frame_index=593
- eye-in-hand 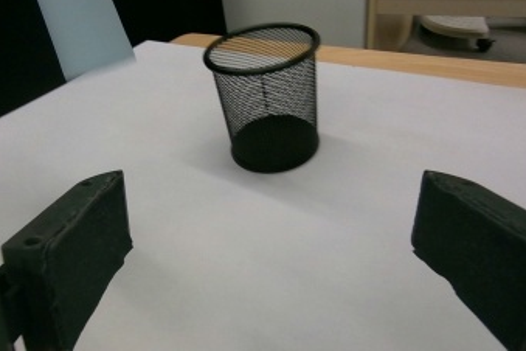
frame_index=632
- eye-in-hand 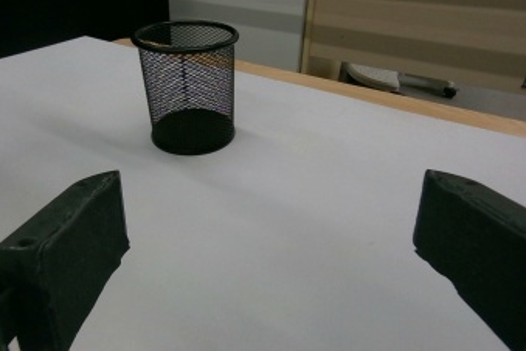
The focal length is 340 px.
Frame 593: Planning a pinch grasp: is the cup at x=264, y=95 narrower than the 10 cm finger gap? Yes
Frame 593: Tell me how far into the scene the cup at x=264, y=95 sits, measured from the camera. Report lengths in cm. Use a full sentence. The z-distance from the camera to the cup at x=264, y=95 is 24.1 cm.
